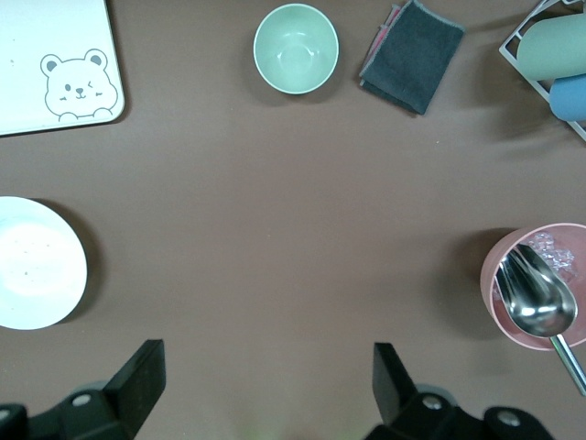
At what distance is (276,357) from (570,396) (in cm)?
55.0

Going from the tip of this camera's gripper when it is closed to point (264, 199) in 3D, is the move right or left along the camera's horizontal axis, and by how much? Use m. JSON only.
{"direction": "left", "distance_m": 0.041}

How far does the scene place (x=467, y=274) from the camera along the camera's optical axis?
0.612 metres

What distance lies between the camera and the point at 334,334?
0.631 meters

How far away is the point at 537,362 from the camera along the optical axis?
641 mm

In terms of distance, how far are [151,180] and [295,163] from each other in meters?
0.238

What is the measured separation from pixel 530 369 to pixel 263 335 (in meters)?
0.494

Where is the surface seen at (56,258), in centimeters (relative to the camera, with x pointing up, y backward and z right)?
(-6.4, -60.3, -41.0)

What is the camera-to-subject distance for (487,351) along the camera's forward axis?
637 millimetres

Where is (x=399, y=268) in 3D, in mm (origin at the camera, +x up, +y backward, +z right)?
(-80, -610, 179)

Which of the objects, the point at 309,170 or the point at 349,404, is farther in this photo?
the point at 349,404

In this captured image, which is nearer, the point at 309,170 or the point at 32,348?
the point at 309,170

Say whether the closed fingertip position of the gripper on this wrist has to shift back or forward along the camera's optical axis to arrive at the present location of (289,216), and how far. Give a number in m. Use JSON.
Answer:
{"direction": "forward", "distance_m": 0.430}

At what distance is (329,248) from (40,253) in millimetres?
494

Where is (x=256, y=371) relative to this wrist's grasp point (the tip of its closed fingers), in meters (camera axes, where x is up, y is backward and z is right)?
(-0.214, -0.480, -0.059)

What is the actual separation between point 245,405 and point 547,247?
0.595 metres

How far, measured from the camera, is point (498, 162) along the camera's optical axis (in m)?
0.579

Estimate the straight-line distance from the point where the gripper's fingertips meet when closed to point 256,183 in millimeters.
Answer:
440

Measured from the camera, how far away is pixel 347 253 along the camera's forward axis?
23.82 inches

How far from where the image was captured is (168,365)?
641 mm

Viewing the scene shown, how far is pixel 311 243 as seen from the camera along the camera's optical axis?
60.2cm

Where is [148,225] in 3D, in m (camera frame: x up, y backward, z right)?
(-0.007, -0.596, -0.247)

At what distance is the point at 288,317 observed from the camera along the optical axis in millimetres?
625

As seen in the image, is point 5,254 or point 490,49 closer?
point 490,49

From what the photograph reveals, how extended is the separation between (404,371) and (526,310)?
538mm
